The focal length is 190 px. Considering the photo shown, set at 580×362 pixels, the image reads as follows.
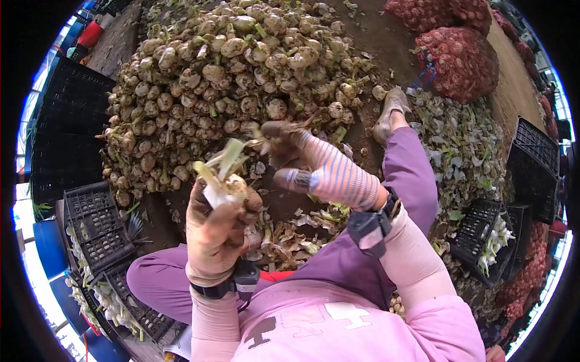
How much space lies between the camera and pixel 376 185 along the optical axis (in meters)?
0.21

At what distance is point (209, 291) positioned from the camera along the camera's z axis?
7.84 inches

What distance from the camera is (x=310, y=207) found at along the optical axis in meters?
0.59

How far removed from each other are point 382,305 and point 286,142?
1.126ft

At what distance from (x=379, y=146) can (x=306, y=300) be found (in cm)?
53.1

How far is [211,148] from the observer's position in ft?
1.81

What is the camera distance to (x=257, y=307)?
0.903 ft

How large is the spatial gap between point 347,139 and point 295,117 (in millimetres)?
187

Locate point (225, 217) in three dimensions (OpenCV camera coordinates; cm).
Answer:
(-6.3, 2.6, 15.8)

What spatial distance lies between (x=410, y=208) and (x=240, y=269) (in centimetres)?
27.3

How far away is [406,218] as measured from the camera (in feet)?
0.71

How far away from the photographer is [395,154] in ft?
1.26

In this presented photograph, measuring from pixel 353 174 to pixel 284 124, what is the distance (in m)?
0.10

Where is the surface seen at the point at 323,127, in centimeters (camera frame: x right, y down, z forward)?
(8.4, -18.9, 54.5)

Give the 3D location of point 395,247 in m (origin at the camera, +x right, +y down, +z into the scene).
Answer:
(0.137, 0.081, 0.219)

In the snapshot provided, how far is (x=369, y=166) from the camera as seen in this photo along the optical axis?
58.9 centimetres

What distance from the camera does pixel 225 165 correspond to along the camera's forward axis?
6.48 inches

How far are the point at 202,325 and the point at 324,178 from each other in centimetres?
29.6
